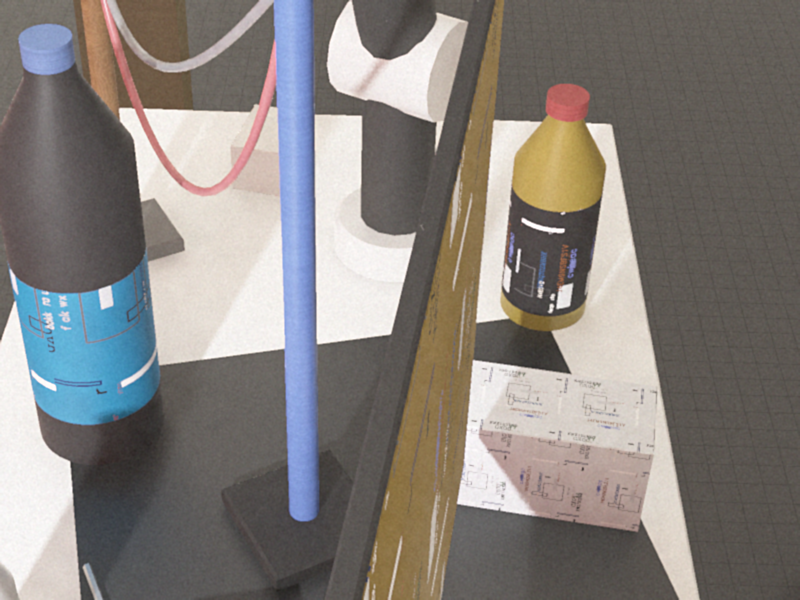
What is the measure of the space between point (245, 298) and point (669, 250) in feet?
3.898

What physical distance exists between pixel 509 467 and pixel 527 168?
0.227 m

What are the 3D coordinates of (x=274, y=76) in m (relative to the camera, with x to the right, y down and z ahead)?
(-0.066, -0.118, 0.743)

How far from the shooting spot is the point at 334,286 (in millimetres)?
1135

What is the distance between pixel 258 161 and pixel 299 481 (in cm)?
39.0

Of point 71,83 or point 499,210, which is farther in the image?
point 499,210

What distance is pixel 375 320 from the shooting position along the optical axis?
1.104 meters

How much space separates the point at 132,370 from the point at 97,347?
38mm

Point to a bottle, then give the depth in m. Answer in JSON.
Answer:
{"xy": [553, 216], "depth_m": 1.029}

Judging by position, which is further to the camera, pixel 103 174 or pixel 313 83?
pixel 103 174

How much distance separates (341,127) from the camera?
4.305 feet

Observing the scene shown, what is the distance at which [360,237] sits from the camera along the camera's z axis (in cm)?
112.8

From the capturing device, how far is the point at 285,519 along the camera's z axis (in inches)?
36.44

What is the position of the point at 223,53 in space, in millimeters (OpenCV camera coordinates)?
(-324, -453, 2588)

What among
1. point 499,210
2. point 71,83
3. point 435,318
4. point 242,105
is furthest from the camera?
point 242,105

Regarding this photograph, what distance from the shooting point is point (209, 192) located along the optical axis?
35.43 inches

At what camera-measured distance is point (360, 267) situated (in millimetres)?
1136

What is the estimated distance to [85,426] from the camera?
0.953 metres
